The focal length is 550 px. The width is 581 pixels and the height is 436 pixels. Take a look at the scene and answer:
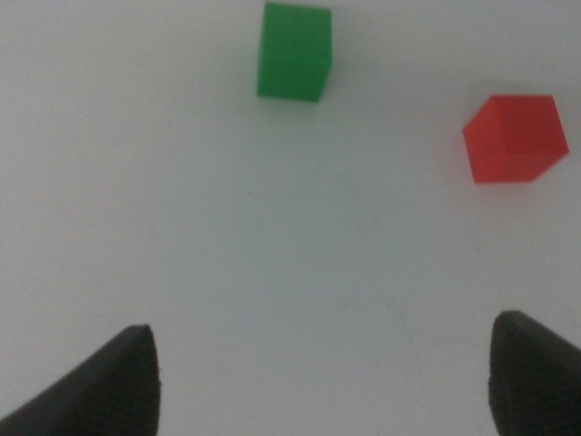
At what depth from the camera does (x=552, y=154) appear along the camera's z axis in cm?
38.9

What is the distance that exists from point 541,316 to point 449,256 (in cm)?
7.8

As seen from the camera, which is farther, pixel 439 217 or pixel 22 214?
pixel 439 217

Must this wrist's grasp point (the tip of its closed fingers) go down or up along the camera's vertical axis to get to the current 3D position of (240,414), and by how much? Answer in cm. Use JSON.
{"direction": "down", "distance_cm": 9.1}

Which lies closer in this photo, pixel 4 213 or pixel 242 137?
pixel 4 213

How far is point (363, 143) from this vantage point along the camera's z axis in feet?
1.417

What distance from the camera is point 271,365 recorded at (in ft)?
1.163

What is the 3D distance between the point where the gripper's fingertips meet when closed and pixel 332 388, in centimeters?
24.8

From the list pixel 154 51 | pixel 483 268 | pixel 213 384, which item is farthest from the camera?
pixel 154 51

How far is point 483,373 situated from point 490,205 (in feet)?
0.429

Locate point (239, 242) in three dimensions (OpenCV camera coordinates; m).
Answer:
(-0.036, 0.017, 0.384)

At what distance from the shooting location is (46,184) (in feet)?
1.254

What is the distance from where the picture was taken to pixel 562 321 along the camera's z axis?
0.395m

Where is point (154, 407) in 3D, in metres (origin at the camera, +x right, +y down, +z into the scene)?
(-0.028, 0.039, 0.116)

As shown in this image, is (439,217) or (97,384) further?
(439,217)

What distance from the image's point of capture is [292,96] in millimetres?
430

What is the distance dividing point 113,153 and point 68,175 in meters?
0.033

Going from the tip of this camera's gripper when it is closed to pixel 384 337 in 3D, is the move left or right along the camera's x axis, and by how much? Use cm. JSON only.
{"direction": "right", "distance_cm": 5.6}

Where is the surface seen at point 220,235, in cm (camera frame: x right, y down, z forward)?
(-4.8, 1.2, 38.4)

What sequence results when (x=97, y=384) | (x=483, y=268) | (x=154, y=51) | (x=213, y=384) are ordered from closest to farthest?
(x=97, y=384) → (x=213, y=384) → (x=483, y=268) → (x=154, y=51)

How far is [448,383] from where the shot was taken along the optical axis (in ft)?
1.200

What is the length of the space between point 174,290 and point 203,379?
0.061 meters

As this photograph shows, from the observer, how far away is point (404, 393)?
0.359 m

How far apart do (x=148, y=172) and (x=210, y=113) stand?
0.224 ft

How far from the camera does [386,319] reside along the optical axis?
1.236 feet

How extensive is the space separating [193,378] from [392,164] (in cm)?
21.7

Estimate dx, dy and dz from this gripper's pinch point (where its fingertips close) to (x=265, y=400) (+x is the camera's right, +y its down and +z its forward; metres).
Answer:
(-0.024, 0.083, 0.227)
